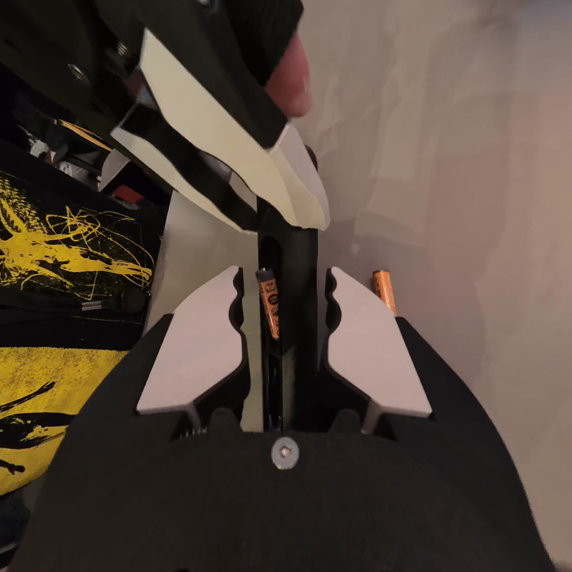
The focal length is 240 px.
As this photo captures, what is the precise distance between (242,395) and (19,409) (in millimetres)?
262

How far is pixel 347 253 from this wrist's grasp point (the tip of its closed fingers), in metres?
0.060

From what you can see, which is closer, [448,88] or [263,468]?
[263,468]

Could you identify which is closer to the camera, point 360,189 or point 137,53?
point 137,53

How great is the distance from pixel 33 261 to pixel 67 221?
53 mm

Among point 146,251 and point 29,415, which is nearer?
point 29,415

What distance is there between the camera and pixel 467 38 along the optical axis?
17.3cm

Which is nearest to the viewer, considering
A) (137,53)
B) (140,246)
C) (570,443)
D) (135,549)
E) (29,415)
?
(135,549)

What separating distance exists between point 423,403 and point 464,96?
0.683 feet

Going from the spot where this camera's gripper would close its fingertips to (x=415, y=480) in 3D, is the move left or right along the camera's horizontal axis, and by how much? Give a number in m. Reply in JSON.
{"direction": "right", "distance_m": 0.025}

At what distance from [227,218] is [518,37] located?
222mm

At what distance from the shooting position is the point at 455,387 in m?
0.067

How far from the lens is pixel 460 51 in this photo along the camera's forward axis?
6.85 inches

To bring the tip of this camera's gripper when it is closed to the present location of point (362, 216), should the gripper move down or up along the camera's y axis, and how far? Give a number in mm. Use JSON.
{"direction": "up", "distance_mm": 44}

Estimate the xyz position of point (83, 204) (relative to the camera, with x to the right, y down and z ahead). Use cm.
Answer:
(-22.7, -9.2, 26.9)

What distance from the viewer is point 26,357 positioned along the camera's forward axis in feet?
0.690

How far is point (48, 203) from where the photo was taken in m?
0.241

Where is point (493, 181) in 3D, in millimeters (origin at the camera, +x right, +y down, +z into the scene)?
(122, -62, 142)

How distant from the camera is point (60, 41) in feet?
0.229

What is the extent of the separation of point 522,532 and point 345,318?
0.061m

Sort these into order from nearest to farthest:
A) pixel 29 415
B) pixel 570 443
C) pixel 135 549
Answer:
pixel 135 549
pixel 570 443
pixel 29 415

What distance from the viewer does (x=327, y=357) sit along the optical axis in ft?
0.247

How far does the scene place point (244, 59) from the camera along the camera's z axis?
74mm

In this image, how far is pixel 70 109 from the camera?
10.5 cm

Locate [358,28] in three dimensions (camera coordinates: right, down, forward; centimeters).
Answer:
(7.2, -25.3, 23.6)

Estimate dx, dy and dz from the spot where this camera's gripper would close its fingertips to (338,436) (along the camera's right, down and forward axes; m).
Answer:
(0.011, 0.041, -0.092)

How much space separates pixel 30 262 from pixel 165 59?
258 mm
